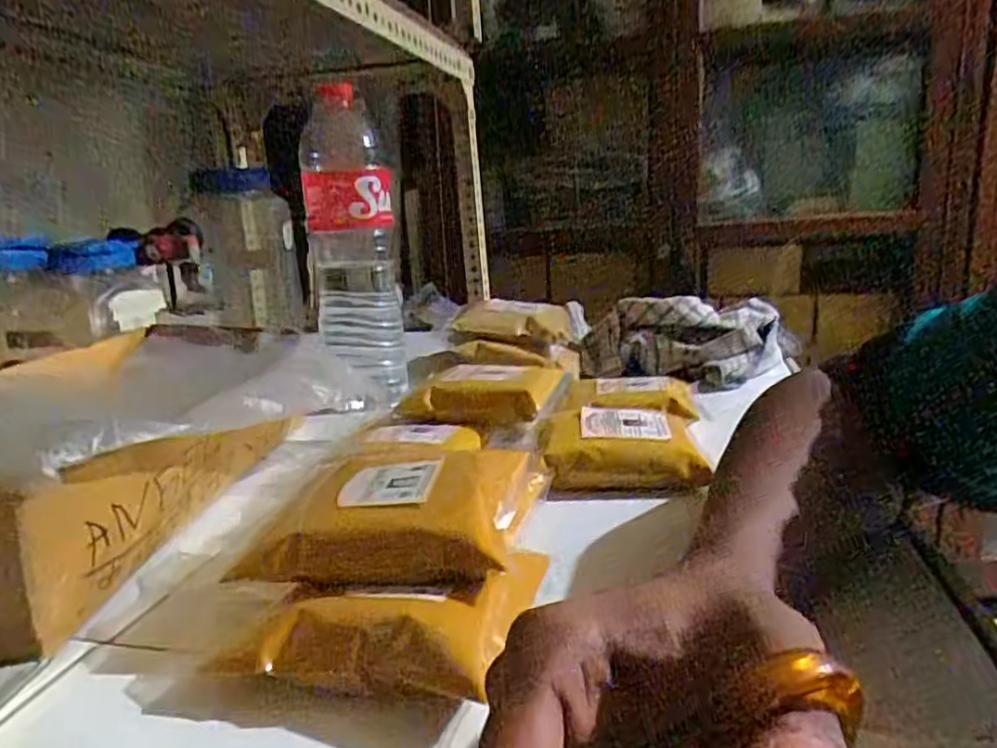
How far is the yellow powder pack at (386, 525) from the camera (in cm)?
34.2
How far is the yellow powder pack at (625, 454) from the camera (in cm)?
50.3
